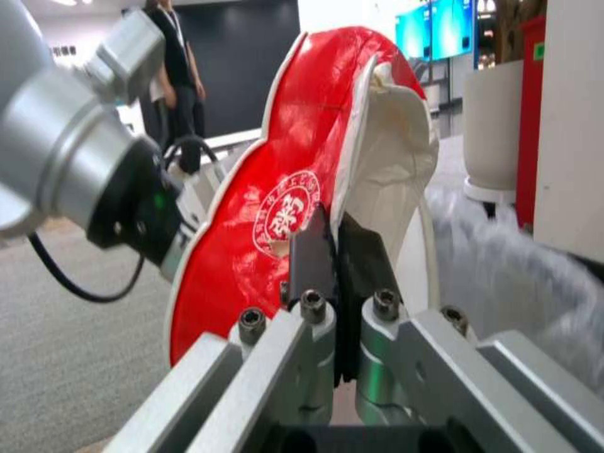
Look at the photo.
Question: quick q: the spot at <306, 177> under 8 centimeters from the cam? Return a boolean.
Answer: False

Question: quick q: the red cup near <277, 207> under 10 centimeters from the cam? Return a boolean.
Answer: False

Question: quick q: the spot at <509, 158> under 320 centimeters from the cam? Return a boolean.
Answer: True

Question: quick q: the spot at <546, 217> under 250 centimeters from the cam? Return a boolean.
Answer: True

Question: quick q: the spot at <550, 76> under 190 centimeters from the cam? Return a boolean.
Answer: True

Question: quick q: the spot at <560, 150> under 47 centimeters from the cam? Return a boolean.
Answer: False

